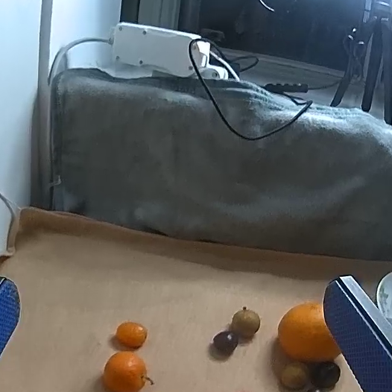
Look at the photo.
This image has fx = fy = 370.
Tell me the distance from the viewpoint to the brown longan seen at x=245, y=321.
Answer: The brown longan seen at x=245, y=321 sits about 35 cm away.
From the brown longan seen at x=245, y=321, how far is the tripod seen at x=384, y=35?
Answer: 44 cm or so.
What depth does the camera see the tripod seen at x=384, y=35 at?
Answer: 46 cm from the camera.
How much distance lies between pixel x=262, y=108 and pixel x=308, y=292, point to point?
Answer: Looks like 22 cm.
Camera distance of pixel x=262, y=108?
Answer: I'd say 41 cm.
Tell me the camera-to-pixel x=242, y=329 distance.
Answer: 35 cm from the camera.
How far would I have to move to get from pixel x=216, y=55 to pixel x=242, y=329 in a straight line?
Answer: 34 cm
